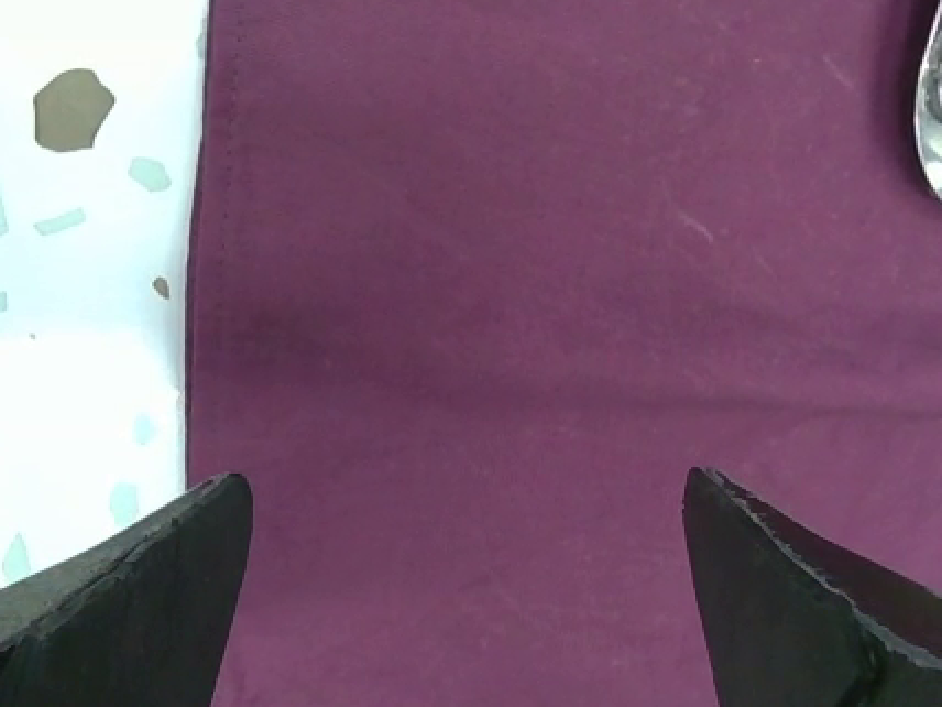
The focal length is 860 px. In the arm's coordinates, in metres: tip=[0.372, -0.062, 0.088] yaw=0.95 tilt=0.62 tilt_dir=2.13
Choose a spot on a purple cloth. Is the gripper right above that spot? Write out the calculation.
Purple cloth: at (573, 223)
Spot straight below the gripper: (407, 362)
Offset right in the image: about 0.043 m
Offset up in the image: about 0.033 m
Image right, in the arm's axes = (cos(yaw), sin(yaw)) = (cos(0.95), sin(0.95)) = (0.582, 0.813)
Image up, in the arm's axes = (-sin(yaw), cos(yaw)) = (-0.813, 0.582)
Move = offset right * image right + offset up * image up = 0.043 * (0.582, 0.813) + 0.033 * (-0.813, 0.582) = (-0.002, 0.054) m
Target = tip + move = (0.372, -0.062) + (-0.002, 0.054) = (0.370, -0.008) m
Distance to move = sqrt((-0.002)^2 + 0.054^2) = 0.054 m
Lined up (within 0.02 m)? 0.054 >= 0.02, so no
